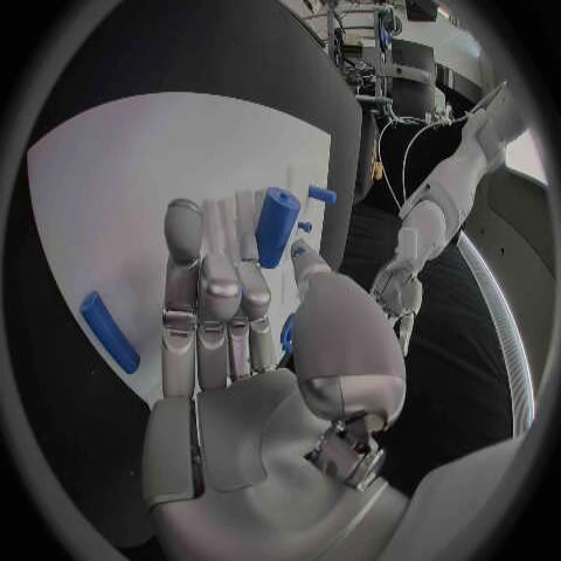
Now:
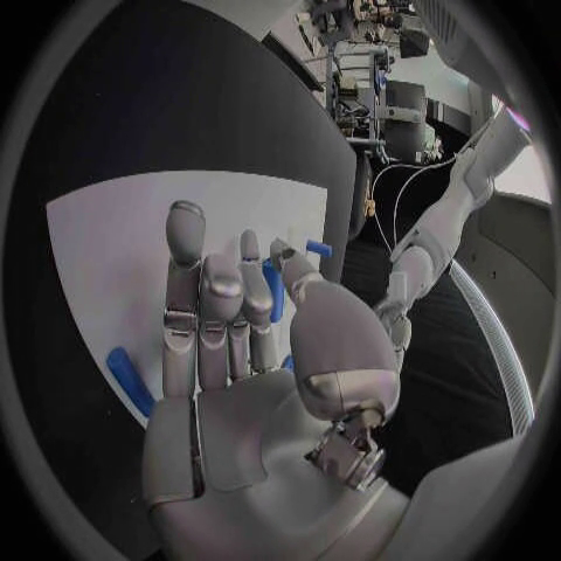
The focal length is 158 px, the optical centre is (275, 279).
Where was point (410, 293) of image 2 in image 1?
[422, 253]
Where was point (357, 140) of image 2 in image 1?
[362, 98]
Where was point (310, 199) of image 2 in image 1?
[312, 142]
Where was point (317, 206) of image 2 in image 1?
[320, 151]
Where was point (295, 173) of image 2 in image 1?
[294, 111]
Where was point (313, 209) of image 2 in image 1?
[317, 154]
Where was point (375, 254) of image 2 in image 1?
[383, 219]
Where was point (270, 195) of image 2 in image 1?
[266, 129]
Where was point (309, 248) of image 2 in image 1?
[311, 194]
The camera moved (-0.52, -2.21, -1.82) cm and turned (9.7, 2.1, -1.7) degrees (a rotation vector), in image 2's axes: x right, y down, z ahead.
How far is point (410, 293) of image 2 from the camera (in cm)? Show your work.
In image 1: (422, 253)
Lens distortion: too large to triangulate
Depth by eye ≈ 25.9 cm
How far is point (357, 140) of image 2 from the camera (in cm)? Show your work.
In image 1: (362, 98)
Lens distortion: too large to triangulate
Depth by eye ≈ 84.5 cm
